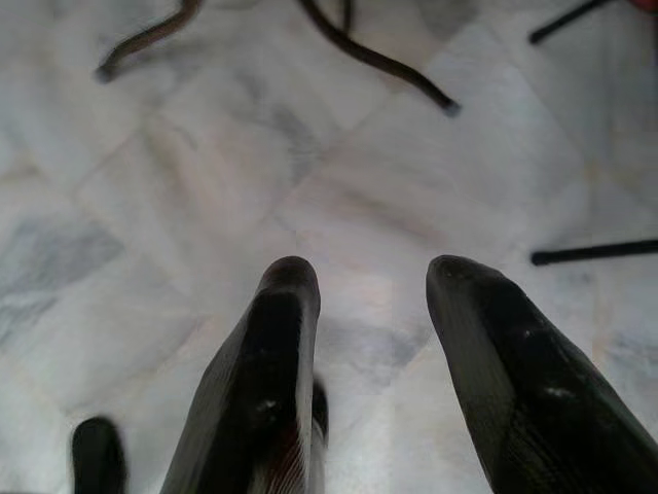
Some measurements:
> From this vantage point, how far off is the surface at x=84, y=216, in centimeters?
About 71.0 cm from the camera.
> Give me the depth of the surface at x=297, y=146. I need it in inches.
Estimated at 29.1 in.
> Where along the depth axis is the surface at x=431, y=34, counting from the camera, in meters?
0.835 m.
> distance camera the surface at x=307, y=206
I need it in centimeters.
That's 69.6 cm.
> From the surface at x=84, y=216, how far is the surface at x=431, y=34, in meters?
0.746 m or so.
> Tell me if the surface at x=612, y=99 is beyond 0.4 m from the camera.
yep
